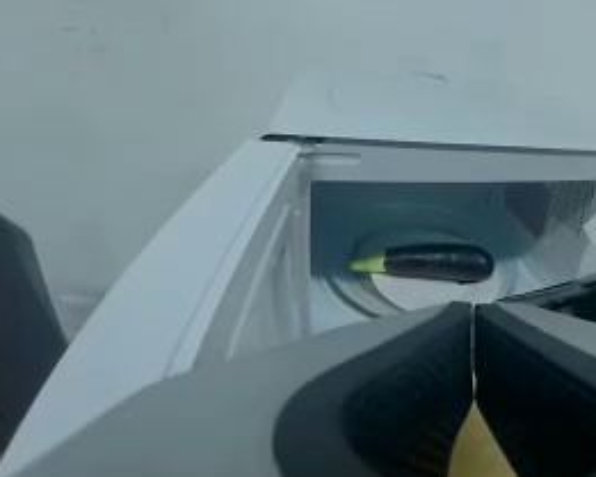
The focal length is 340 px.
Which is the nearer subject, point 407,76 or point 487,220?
point 487,220

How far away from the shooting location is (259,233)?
0.521 ft

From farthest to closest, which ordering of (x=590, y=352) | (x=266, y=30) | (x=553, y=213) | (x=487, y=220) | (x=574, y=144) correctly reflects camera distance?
1. (x=266, y=30)
2. (x=487, y=220)
3. (x=553, y=213)
4. (x=574, y=144)
5. (x=590, y=352)

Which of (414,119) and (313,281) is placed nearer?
(414,119)

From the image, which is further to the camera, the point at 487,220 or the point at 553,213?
the point at 487,220

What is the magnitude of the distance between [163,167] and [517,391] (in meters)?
0.712

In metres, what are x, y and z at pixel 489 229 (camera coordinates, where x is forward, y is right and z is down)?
(0.475, 0.281, -0.002)

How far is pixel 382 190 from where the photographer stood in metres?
0.521

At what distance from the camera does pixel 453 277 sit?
399mm

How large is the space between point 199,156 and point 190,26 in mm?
229

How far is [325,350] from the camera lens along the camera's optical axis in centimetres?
9.2

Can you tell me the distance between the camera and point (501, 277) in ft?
1.307

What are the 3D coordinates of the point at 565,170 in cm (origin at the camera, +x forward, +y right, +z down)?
(22.6, 21.7, -4.8)

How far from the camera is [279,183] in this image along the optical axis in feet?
0.605

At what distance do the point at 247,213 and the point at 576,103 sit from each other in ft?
2.657

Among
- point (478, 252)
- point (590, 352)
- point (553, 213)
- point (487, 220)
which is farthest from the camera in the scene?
point (487, 220)

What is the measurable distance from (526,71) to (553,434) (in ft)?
2.399

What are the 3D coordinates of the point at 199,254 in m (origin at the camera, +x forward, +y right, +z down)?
(0.137, -0.035, 0.006)

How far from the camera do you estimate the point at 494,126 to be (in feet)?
0.859

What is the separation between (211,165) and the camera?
693 millimetres

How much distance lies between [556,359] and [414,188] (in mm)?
479

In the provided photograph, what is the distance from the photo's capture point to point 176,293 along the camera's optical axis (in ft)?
0.395

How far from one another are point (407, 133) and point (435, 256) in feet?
0.715
